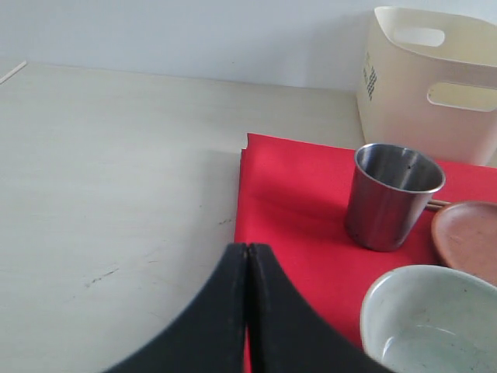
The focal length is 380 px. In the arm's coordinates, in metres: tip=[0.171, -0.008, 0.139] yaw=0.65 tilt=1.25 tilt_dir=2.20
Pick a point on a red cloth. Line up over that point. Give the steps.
Red cloth: at (293, 192)
Where the gripper would land: below the picture
Offset right in the picture ~ 0.060 m
Offset up in the picture ~ 0.227 m
Picture right, in the arm's axes = (cos(yaw), sin(yaw)) = (cos(0.65), sin(0.65)) = (0.796, 0.605)
Picture up, in the arm's axes = (-sin(yaw), cos(yaw)) = (-0.605, 0.796)
Move = offset right * picture right + offset up * picture up = 0.060 * (0.796, 0.605) + 0.227 * (-0.605, 0.796) = (-0.090, 0.217) m
Target = tip + move = (0.171, -0.008) + (-0.090, 0.217) = (0.081, 0.209) m
Distance to move = sqrt((-0.090)**2 + 0.217**2) = 0.235 m
Lined up before the move (within 0.02 m)? 0.235 >= 0.02, so no
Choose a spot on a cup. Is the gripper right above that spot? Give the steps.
Cup: at (396, 180)
Where the gripper would land: below the picture
Offset right in the picture ~ 0.154 m
Offset up in the picture ~ 0.212 m
Picture right, in the arm's axes = (cos(yaw), sin(yaw)) = (cos(0.65), sin(0.65)) = (0.796, 0.605)
Picture up, in the arm's axes = (-sin(yaw), cos(yaw)) = (-0.605, 0.796)
Move = offset right * picture right + offset up * picture up = 0.154 * (0.796, 0.605) + 0.212 * (-0.605, 0.796) = (-0.006, 0.262) m
Target = tip + move = (0.171, -0.008) + (-0.006, 0.262) = (0.165, 0.254) m
Distance to move = sqrt((-0.006)**2 + 0.262**2) = 0.262 m
Lined up (within 0.02 m)? 0.262 >= 0.02, so no
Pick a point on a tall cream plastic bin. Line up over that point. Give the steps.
Tall cream plastic bin: at (427, 92)
Where the gripper would land: below the picture
Offset right in the picture ~ 0.205 m
Offset up in the picture ~ 0.314 m
Picture right, in the arm's axes = (cos(yaw), sin(yaw)) = (cos(0.65), sin(0.65)) = (0.796, 0.605)
Picture up, in the arm's axes = (-sin(yaw), cos(yaw)) = (-0.605, 0.796)
Move = offset right * picture right + offset up * picture up = 0.205 * (0.796, 0.605) + 0.314 * (-0.605, 0.796) = (-0.027, 0.374) m
Target = tip + move = (0.171, -0.008) + (-0.027, 0.374) = (0.144, 0.366) m
Distance to move = sqrt((-0.027)**2 + 0.374**2) = 0.375 m
Lined up before the move (within 0.02 m)? 0.375 >= 0.02, so no
